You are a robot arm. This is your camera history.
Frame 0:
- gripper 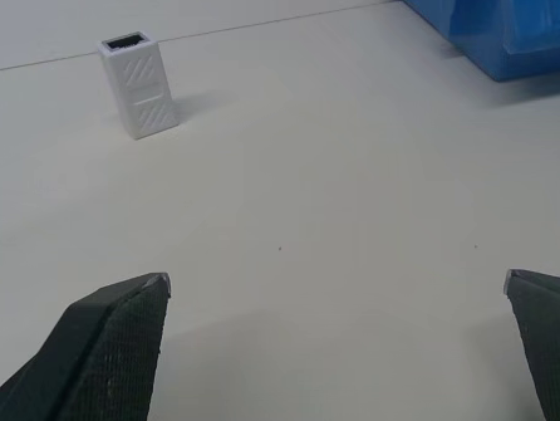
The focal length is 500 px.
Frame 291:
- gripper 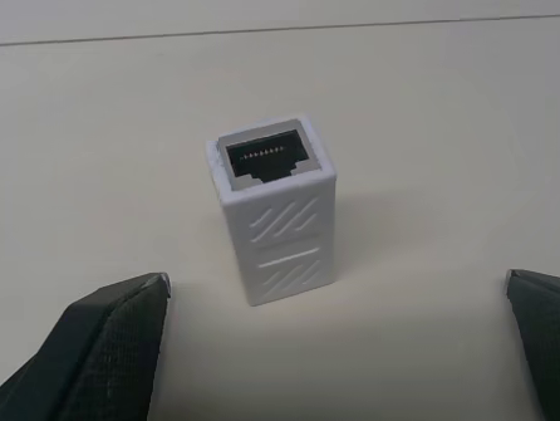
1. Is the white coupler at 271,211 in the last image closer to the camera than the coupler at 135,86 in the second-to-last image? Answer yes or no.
yes
